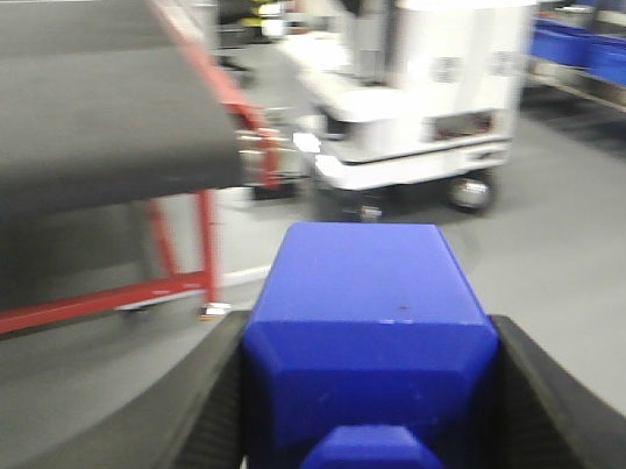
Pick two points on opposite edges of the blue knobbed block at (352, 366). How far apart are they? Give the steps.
Physical size ≈ 4.3 cm
Opposite edges: (248, 366), (491, 366)
Size in the image = 491 − 248 = 243 px
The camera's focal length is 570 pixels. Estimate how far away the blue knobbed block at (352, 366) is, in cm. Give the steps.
Depth = focal length × physical size ÷ size in the image = 570 × 4.3 ÷ 243 = 10.1 cm
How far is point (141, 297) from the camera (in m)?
1.570
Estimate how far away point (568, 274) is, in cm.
196.8
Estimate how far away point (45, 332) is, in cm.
154.6
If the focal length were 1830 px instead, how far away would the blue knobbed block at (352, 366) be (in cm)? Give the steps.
Depth = focal length × physical size ÷ size in the image = 1830 × 4.3 ÷ 243 = 32.4 cm
